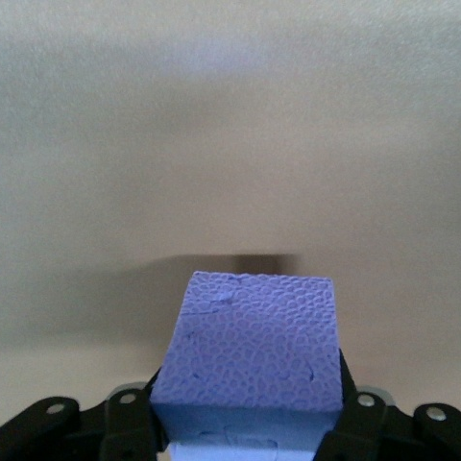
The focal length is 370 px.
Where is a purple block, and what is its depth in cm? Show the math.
Location: (250, 376)
Edges: (165, 357), (339, 365)
Size in pixels = √((339 − 165)² + (365 − 357)²) = 174 px
Real size ≈ 5.7 cm
Depth = focal length × real size ÷ size in pixels = 370 × 5.7 ÷ 174 = 12.1 cm
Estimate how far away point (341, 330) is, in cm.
20.9
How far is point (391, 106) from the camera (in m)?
0.154
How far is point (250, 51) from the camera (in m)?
0.139
